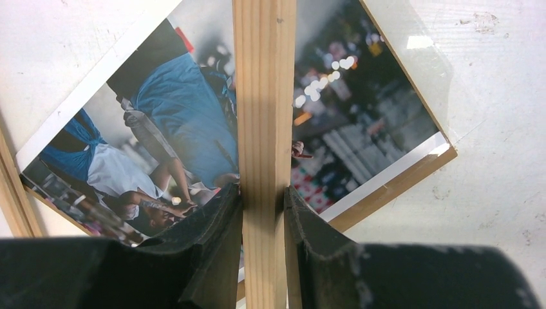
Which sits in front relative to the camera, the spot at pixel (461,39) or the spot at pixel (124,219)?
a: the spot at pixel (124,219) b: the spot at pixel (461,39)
b
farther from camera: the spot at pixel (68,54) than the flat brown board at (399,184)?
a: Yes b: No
b
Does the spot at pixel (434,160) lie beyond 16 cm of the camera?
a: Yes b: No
a
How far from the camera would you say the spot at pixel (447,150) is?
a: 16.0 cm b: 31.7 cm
b
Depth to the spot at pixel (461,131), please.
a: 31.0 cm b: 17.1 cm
a
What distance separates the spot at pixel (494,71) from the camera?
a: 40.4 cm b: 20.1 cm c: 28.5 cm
c
